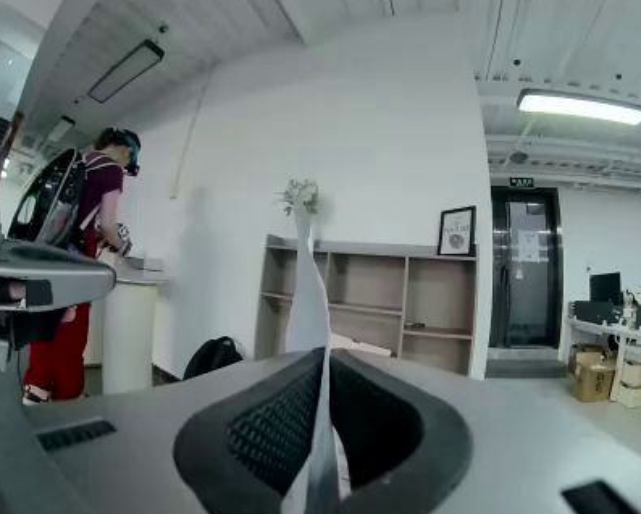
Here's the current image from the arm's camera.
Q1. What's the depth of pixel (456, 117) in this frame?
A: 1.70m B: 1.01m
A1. B: 1.01m

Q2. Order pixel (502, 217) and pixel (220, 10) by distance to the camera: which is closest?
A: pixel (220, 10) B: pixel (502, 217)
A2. A: pixel (220, 10)

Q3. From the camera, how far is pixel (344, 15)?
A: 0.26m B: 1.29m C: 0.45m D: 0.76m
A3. B: 1.29m

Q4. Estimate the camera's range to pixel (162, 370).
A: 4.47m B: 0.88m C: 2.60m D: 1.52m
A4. D: 1.52m

